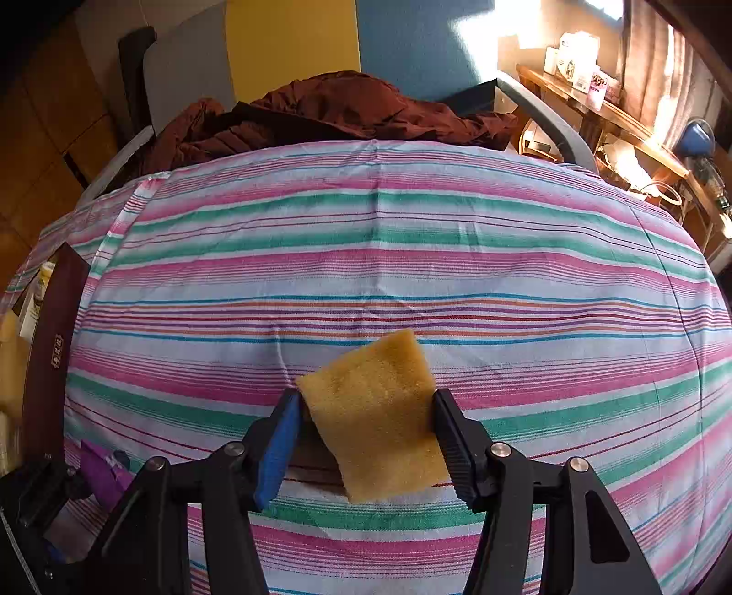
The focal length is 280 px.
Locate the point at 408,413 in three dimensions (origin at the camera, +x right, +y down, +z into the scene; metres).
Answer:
(0.017, 0.036, 0.105)

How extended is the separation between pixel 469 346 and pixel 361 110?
1.182 ft

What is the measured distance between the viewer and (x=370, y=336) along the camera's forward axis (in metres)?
0.160

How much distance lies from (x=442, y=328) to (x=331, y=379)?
81 millimetres

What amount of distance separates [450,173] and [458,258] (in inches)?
4.11

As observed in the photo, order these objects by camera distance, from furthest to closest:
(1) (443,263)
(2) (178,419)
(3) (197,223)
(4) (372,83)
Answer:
(4) (372,83) > (3) (197,223) > (1) (443,263) > (2) (178,419)

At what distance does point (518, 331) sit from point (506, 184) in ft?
0.508

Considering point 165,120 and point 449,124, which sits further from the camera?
point 165,120

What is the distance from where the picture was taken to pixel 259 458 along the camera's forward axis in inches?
2.71

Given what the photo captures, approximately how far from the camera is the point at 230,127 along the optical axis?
0.330 metres

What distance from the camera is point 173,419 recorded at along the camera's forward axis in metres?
0.141

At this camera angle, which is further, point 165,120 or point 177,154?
point 165,120

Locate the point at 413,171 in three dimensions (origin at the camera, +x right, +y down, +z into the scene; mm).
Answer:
(45, -136, 229)

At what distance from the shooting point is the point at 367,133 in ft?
1.010

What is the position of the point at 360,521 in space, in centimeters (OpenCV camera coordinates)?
(-0.2, 10.0, 11.4)

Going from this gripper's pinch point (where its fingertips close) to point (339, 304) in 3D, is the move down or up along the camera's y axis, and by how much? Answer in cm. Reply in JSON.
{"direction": "up", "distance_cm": 4.6}

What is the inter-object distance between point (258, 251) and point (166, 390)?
0.121 metres

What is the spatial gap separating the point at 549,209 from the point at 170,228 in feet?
1.199

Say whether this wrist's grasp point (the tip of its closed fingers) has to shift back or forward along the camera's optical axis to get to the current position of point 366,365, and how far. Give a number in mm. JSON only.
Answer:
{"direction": "back", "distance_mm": 20}

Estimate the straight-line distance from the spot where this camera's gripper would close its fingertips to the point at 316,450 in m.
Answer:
0.040

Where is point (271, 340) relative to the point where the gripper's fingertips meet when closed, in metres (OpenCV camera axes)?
(-0.058, -0.025, 0.035)

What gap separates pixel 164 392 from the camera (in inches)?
5.86

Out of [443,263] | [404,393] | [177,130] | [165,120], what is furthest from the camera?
[165,120]

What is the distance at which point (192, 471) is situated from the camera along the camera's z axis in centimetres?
6.3

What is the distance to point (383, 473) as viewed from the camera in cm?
9.8

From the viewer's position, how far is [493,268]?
17.8cm

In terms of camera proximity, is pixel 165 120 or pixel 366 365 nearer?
pixel 366 365
